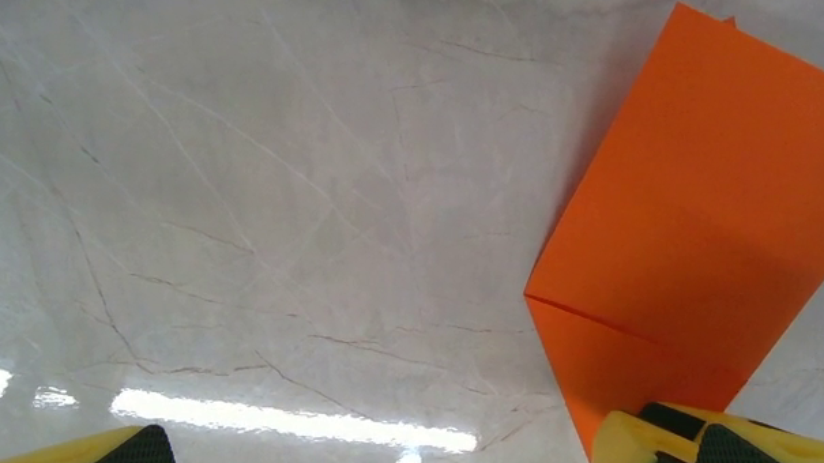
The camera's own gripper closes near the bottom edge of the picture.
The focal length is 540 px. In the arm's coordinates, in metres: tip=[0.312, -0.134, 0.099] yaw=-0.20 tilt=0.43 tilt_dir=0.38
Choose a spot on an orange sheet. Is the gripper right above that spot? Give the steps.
Orange sheet: at (722, 198)
Where the gripper would land: (336, 309)
Offset right in the image ~ 0.133 m
Offset up in the image ~ 0.031 m
Image right, in the arm's axes = (cos(yaw), sin(yaw)) = (cos(-0.20), sin(-0.20)) = (0.980, -0.199)
Image up, in the arm's axes = (-sin(yaw), cos(yaw)) = (0.199, 0.980)
Move = offset right * image right + offset up * image up = 0.133 * (0.980, -0.199) + 0.031 * (0.199, 0.980) = (0.137, 0.004) m
Target = tip + move = (0.312, -0.134) + (0.137, 0.004) = (0.449, -0.130) m
Distance to move = sqrt(0.137**2 + 0.004**2) = 0.137 m
Lined up (within 0.02 m)? 0.137 >= 0.02, so no
